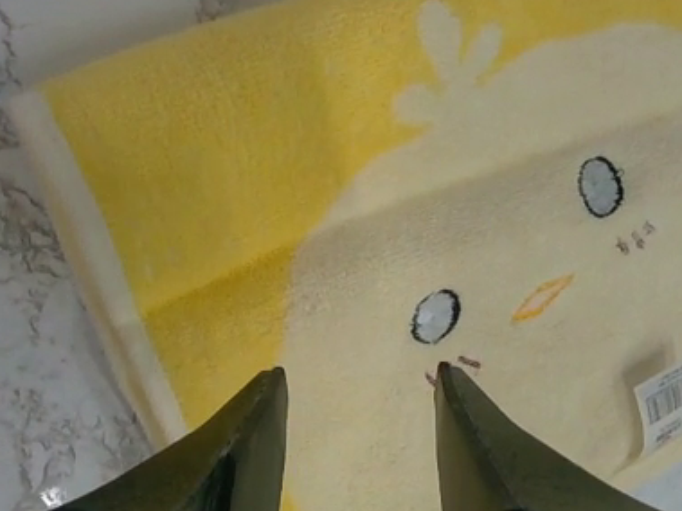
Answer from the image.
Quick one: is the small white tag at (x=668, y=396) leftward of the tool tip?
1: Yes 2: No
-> 2: No
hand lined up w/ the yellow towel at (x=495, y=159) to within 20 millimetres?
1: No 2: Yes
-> 1: No
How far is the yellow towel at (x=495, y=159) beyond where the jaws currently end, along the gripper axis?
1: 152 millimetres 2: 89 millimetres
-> 2: 89 millimetres
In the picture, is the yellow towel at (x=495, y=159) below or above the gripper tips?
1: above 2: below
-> 1: above
